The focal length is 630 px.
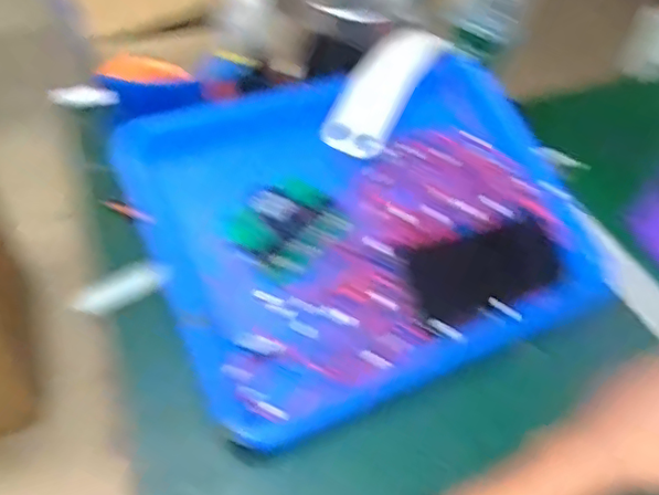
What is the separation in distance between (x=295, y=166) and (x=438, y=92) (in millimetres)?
167

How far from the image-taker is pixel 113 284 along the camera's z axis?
0.484 metres

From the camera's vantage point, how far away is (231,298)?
453mm

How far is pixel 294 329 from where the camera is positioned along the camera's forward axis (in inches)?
17.64

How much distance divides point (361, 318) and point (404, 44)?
0.256m

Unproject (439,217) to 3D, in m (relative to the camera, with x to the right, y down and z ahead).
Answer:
(0.089, -0.025, 0.505)

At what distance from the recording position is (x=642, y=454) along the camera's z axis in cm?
36.4

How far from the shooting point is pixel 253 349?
1.418ft

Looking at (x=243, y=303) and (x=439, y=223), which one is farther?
(x=439, y=223)

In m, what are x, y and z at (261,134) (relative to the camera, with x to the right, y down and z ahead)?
(-0.054, -0.090, 0.497)

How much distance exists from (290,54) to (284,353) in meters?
0.448

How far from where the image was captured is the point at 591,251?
1.685 ft

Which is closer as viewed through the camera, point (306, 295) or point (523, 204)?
point (306, 295)

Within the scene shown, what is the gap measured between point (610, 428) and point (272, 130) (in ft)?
1.051

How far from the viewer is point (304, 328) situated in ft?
1.473

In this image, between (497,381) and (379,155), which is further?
(379,155)

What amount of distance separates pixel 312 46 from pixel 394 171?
31.9 centimetres

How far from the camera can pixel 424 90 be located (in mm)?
571

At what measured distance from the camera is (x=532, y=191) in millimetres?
523

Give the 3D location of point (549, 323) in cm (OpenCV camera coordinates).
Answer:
(16.7, 5.7, 47.2)

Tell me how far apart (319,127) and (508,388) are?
0.249 m
